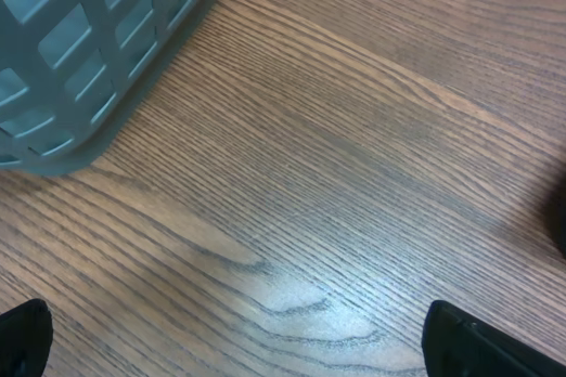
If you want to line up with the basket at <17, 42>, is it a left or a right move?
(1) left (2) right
1
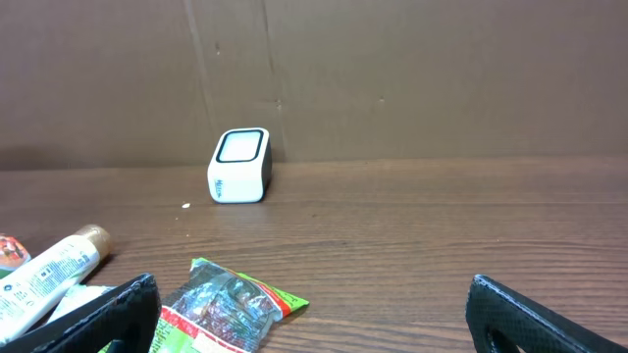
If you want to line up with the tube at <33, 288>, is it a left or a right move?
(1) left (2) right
1
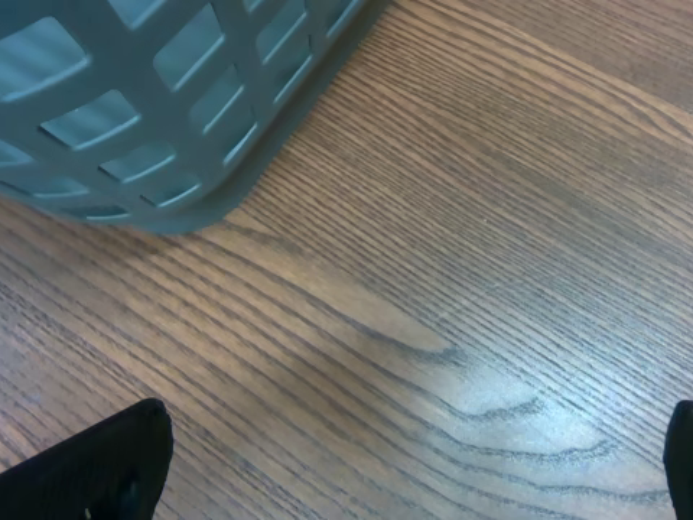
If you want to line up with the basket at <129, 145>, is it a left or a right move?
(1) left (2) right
1
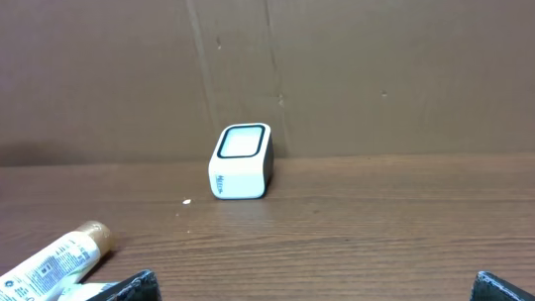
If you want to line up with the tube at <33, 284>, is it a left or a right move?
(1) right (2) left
2
